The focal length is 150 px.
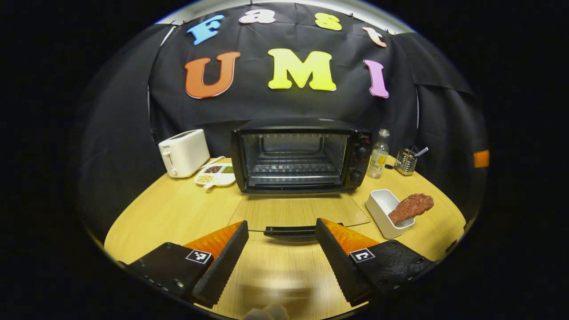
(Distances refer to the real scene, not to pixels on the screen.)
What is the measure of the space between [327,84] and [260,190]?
1.969 ft

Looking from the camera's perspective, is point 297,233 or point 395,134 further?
point 395,134

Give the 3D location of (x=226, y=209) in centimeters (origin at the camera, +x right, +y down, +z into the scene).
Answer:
(-13.2, 12.1, 29.7)

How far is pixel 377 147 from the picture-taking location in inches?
14.52

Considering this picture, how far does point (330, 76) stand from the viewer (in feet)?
1.747

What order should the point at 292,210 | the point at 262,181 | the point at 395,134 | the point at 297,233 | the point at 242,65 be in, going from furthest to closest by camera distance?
the point at 395,134, the point at 242,65, the point at 262,181, the point at 292,210, the point at 297,233

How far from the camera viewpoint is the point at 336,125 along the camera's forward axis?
31.2 centimetres

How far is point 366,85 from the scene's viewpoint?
0.543 meters

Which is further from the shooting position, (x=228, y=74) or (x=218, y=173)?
(x=228, y=74)

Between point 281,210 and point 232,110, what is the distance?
20.54 inches

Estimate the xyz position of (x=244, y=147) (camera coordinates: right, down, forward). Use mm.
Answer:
(-87, -41, 307)

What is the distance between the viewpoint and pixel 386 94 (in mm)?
551

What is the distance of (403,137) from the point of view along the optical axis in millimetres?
661

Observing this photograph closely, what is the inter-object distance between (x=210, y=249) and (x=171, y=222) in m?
0.270

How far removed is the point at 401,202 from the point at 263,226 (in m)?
0.285

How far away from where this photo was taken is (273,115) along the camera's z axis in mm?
589

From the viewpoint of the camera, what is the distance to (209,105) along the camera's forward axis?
0.542 meters

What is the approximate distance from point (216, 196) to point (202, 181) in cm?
8.9

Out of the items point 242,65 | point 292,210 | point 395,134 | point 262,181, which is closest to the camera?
point 292,210

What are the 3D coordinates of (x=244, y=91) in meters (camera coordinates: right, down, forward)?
(-0.170, -0.364, 0.539)

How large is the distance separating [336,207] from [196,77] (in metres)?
0.829

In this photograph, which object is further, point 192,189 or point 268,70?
point 268,70

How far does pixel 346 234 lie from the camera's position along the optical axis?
0.100 m
